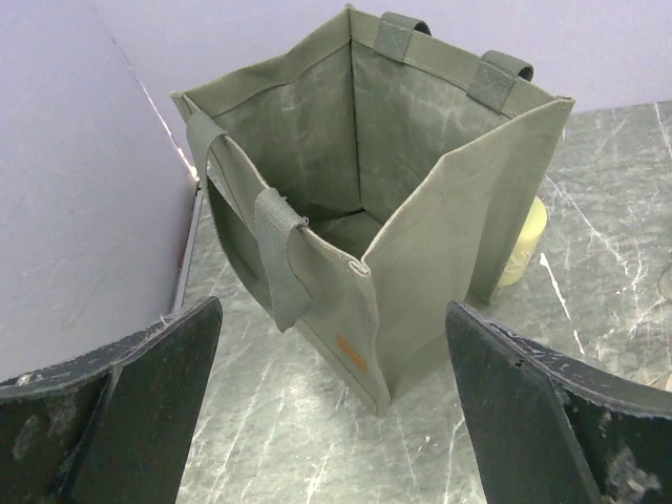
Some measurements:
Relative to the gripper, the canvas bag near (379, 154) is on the right.
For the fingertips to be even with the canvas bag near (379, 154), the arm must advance 335 mm.
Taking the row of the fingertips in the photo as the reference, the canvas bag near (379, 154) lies above it.
